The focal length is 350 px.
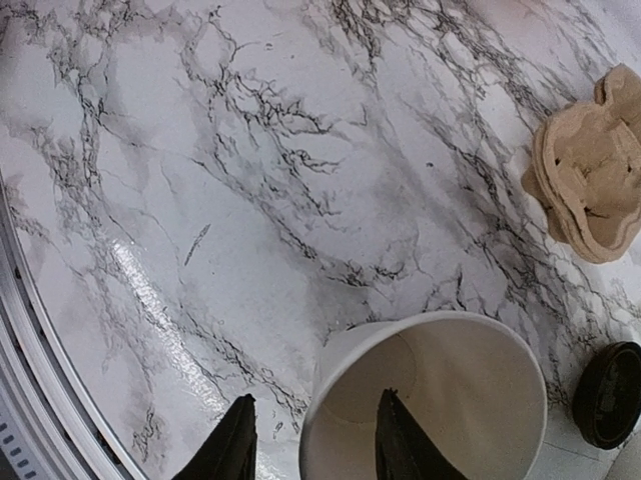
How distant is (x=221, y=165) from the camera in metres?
0.21

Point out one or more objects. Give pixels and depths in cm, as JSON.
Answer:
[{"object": "white paper cup", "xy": [441, 401], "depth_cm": 15.4}]

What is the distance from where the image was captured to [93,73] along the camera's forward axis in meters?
0.22

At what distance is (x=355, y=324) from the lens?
0.20m

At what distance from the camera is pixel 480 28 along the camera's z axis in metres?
0.25

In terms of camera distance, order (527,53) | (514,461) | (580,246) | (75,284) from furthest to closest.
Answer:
(527,53) > (75,284) > (580,246) > (514,461)

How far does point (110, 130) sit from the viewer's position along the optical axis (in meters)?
0.21

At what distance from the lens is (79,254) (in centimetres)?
19.5

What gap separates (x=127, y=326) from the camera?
0.626 feet

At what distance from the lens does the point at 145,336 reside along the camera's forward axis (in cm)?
19.1

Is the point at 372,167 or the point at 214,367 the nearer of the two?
the point at 214,367

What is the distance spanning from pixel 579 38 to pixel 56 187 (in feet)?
1.74

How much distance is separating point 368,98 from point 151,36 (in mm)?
179

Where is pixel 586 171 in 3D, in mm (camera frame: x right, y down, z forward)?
(217, -52, 211)

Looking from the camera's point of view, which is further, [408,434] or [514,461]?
[514,461]

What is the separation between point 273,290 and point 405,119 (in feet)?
0.48

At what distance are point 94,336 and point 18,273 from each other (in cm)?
8.9

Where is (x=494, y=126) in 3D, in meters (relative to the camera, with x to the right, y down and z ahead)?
(0.140, -0.085, 0.231)
